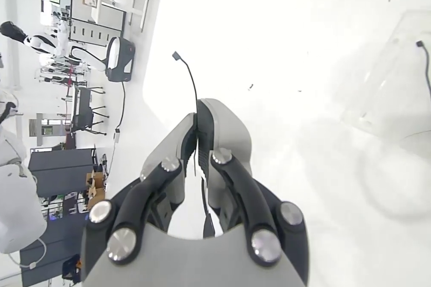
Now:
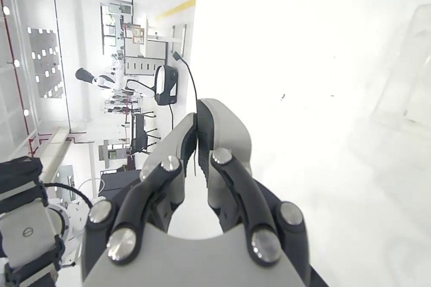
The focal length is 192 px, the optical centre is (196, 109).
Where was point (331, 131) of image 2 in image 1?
[298, 126]
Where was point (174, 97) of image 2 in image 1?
[128, 74]
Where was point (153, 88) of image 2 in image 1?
[104, 61]
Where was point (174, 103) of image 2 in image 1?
[128, 81]
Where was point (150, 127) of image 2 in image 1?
[97, 103]
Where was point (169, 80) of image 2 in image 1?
[124, 55]
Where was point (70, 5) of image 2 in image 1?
out of view
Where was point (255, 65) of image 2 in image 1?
[227, 51]
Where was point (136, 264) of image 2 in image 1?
on the gripper
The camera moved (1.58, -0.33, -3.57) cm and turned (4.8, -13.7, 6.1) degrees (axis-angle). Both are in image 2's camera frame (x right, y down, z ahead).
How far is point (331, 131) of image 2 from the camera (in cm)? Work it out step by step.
Same point in image 1: (298, 126)
Lens distortion: small
Without the rotation = (298, 126) rotated by (-4.8, 13.7, -6.1) degrees = (371, 131)
Shift in x = 371 − 331 = 40 px
Pixels from centre = 371 − 196 = 175 px
Depth = (focal length × move right − pixels from centre × move ahead) ÷ shift = (192 × 1.58 − 175 × (-3.57)) ÷ 40 = (303.36 − (-624.75)) ÷ 40 = 928.11 ÷ 40 = 23.2 cm
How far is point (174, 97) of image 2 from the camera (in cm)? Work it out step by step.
Same point in image 1: (128, 74)
Lens distortion: small
Without the rotation = (128, 74) rotated by (-4.8, 13.7, -6.1) degrees = (175, 96)
Shift in x = 175 − 174 = 1 px, too small to triangulate
Depth by eye ≈ 319.9 cm
